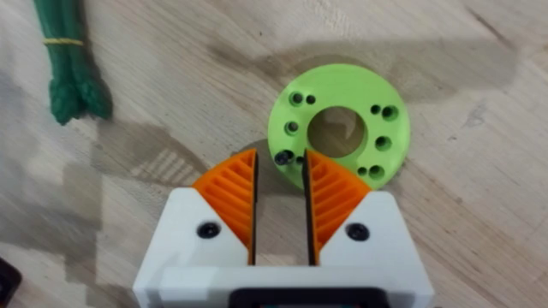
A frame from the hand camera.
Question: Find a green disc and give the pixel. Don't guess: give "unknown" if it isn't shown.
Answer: (339, 128)

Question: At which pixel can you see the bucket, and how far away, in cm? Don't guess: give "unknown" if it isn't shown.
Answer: unknown

